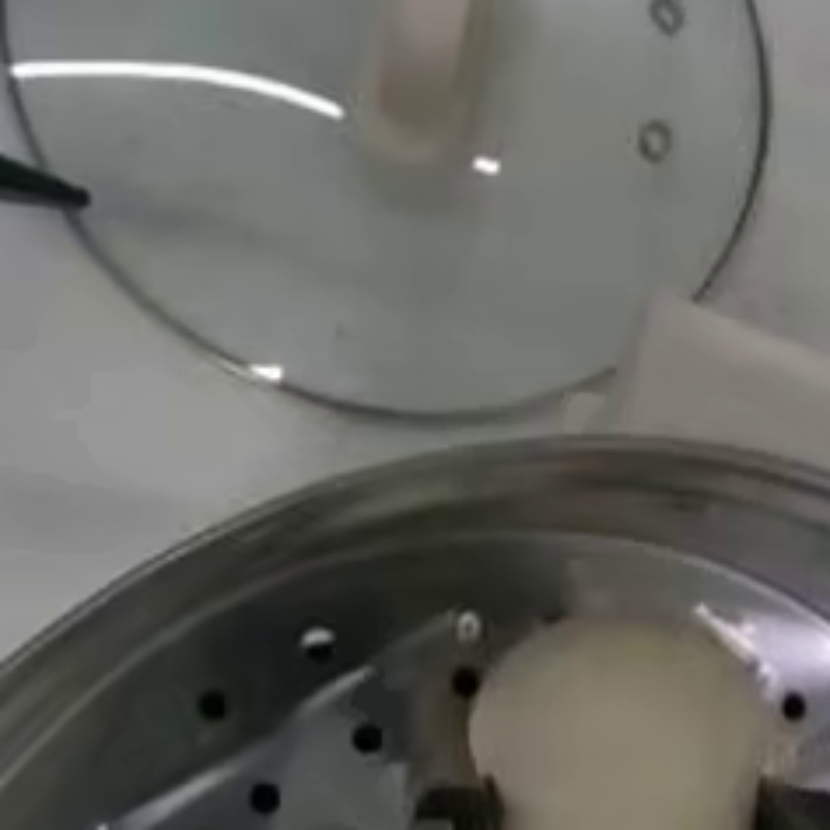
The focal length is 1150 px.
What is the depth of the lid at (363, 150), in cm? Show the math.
Physical size ≈ 26.1 cm
Edge pixels: (36, 150), (761, 150)
Apparent size = 761 - 36 = 725 px
Distance from the camera = focal length × physical size / apparent size = 1150 × 26.1 / 725 = 41.4 cm
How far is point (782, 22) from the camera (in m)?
0.47
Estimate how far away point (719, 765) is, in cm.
22.6
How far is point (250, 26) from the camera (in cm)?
40.2
